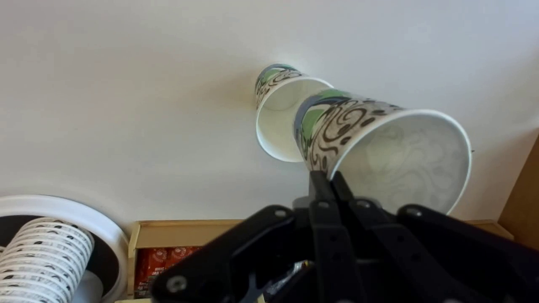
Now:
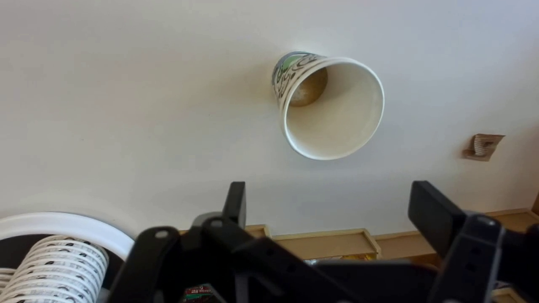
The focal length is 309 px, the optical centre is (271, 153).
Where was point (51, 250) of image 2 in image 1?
[40, 231]
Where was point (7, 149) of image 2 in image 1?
[4, 133]
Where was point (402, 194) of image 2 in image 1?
hidden
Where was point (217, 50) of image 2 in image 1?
[208, 55]
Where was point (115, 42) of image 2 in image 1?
[113, 41]
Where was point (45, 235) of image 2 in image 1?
[35, 217]
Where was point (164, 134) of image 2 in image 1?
[154, 129]
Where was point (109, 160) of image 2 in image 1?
[100, 150]
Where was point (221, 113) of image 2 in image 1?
[209, 113]
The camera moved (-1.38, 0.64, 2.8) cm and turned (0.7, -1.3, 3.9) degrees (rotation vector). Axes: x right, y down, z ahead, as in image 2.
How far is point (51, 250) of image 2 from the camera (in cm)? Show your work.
In image 1: (40, 231)
Lens distortion: small
Corrected for the turn = (40, 231) rotated by (-0.7, 1.3, -3.9) degrees = (56, 249)
Shift in x = 56 − 51 = 5 px, too small to triangulate
Depth ≈ 34.9 cm
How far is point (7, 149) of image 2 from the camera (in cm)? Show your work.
In image 1: (4, 133)
Lens distortion: small
Corrected for the turn = (4, 133) rotated by (-0.7, 1.3, -3.9) degrees = (16, 155)
Shift in x = 16 − 7 = 9 px, too small to triangulate
Depth ≈ 33.6 cm
